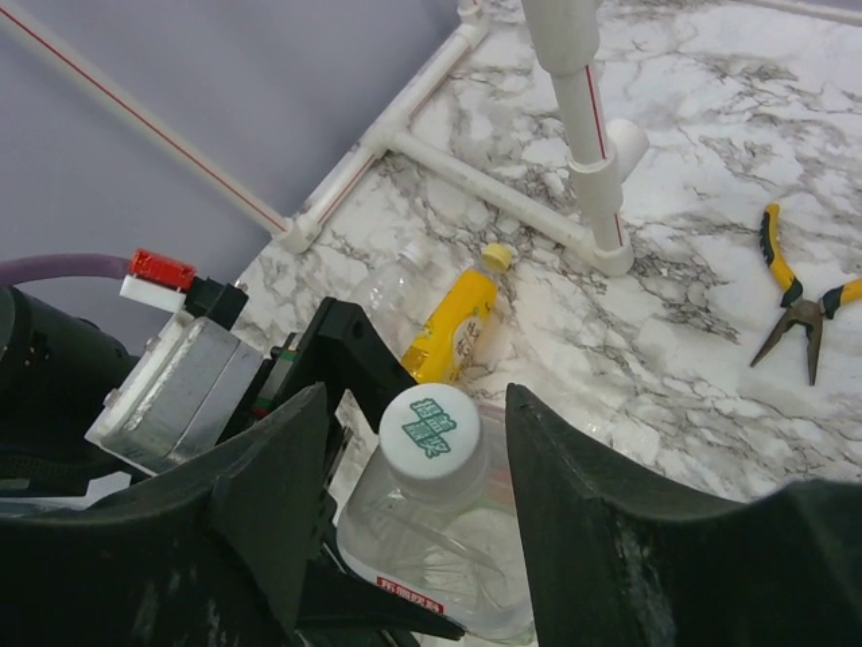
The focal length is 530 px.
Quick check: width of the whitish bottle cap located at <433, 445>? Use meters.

0.028 metres

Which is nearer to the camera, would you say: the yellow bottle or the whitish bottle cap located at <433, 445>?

the whitish bottle cap

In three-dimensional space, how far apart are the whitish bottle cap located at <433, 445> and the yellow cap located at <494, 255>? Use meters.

0.413 metres

